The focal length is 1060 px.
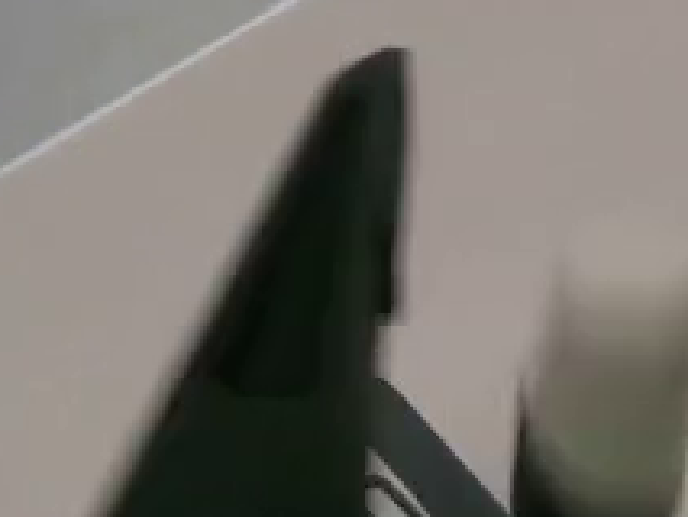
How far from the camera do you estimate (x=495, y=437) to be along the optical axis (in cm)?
46.1

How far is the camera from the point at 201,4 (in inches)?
25.34

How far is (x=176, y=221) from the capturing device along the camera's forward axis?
593 millimetres

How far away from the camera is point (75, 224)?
596mm

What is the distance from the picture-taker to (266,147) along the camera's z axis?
0.61 metres

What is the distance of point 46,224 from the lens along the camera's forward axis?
599 millimetres

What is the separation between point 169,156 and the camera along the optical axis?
0.62 meters

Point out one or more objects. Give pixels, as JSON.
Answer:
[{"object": "rack", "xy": [421, 489]}, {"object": "white utensil handle", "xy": [615, 399]}]
